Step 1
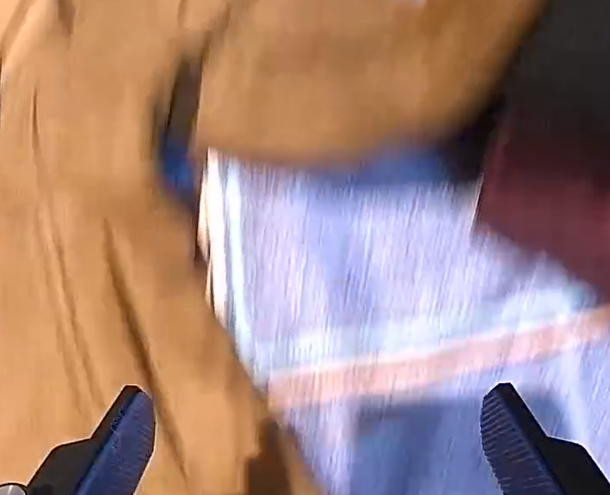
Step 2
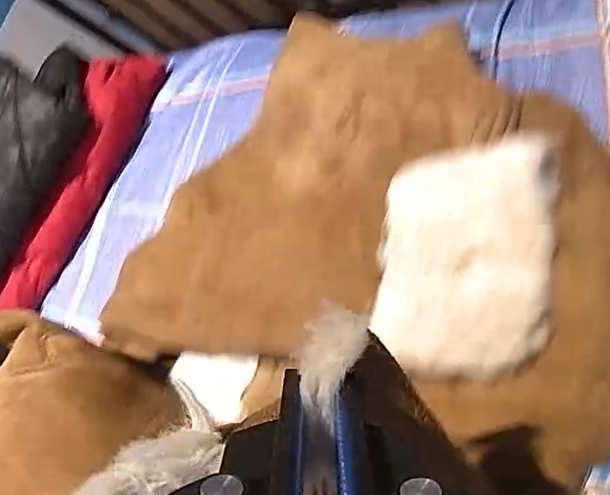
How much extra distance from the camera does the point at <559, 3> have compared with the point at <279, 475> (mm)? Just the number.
265
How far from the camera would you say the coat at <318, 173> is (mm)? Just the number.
393
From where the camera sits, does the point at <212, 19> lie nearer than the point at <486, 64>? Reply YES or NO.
NO
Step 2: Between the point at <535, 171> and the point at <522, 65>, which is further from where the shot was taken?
point at <522, 65>
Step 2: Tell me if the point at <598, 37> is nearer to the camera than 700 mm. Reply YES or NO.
YES
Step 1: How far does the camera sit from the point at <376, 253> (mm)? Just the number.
224
